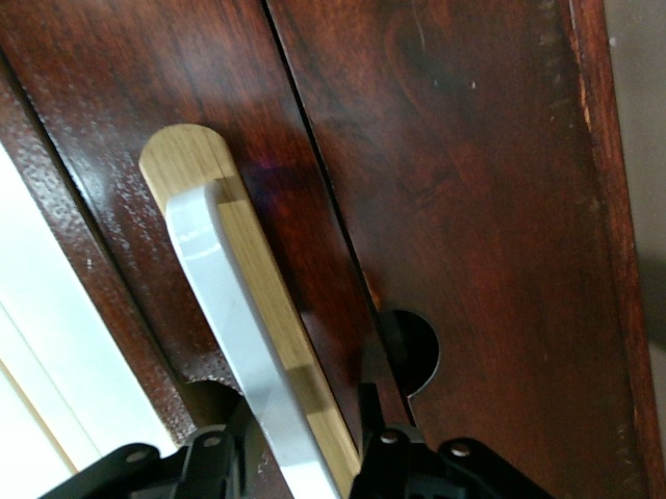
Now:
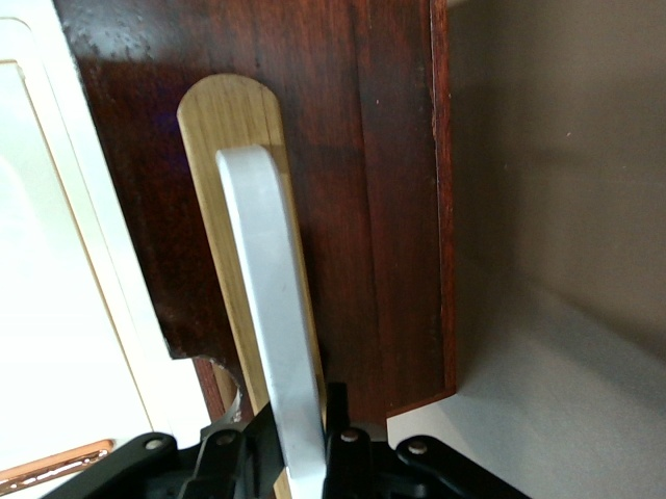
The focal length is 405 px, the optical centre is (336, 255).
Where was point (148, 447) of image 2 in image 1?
on the gripper
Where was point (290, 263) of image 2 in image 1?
moved
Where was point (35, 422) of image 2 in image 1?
out of view
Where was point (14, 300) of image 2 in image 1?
out of view
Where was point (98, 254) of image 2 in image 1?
[58, 421]
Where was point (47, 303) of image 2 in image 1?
out of view
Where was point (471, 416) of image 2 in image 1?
out of view
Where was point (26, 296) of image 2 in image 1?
out of view
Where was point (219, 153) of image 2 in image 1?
moved
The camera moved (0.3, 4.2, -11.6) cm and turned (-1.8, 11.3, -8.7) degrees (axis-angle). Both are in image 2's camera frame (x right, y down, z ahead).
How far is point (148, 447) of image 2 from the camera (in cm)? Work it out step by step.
Same point in image 1: it moves with the camera, so can't triangulate
Depth ≈ 10.9 cm
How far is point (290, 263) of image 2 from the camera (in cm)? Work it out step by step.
Same point in image 1: it moved, so can't triangulate
Depth ≈ 10.6 cm
